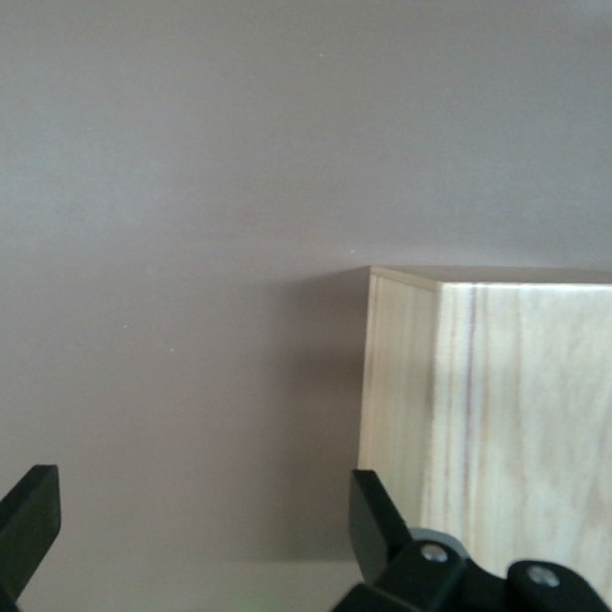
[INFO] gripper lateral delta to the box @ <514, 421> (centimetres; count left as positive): -25.7
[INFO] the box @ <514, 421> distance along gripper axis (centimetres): 26.7
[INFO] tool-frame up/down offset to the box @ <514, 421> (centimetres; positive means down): 5.9
